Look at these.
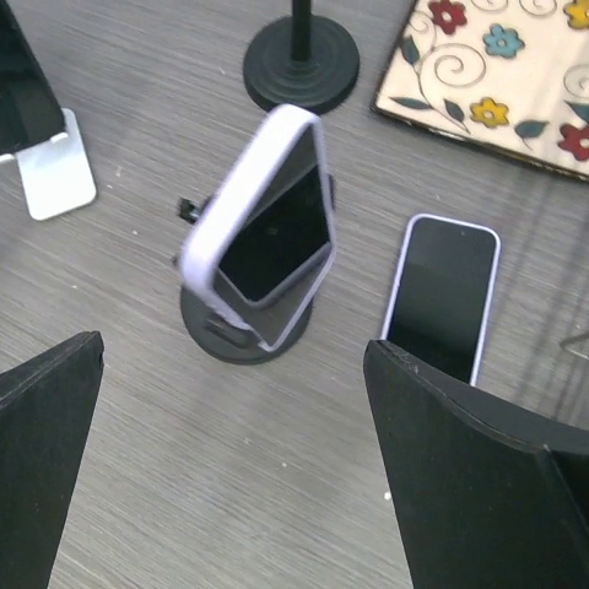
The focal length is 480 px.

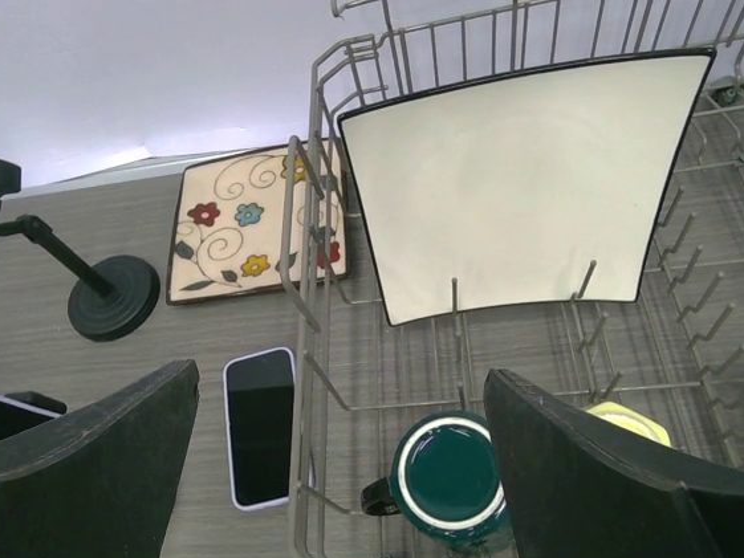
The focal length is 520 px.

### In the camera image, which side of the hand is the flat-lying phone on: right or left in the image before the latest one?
right

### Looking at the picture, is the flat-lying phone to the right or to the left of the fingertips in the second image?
left

